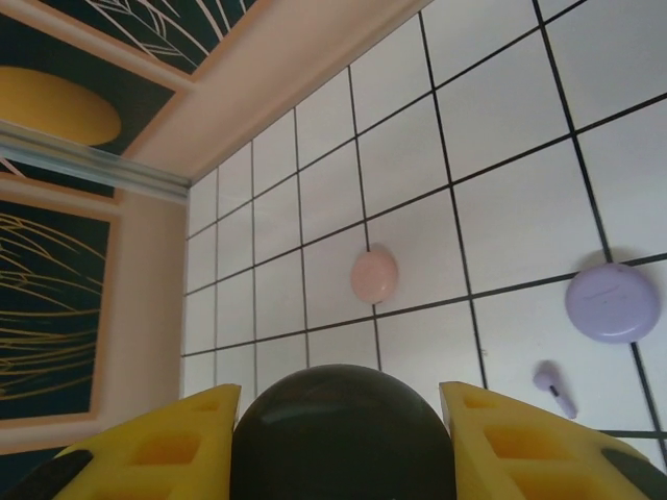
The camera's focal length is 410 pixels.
distance from camera to the point at (410, 392): 9 cm
z offset the point at (25, 289) from the point at (543, 397): 32 cm
depth reading for the black round glossy case seen at (340, 429): 8 cm
distance to the point at (200, 389) minus distance to the point at (584, 391): 34 cm
the pale pink round disc seen at (373, 276) observed depth: 39 cm
the pale pink round disc seen at (373, 276) / the black round glossy case seen at (340, 429) distance: 30 cm
the point at (455, 329) depth (from camera): 33 cm
Euclidean the point at (584, 391)–the point at (200, 389): 51 cm
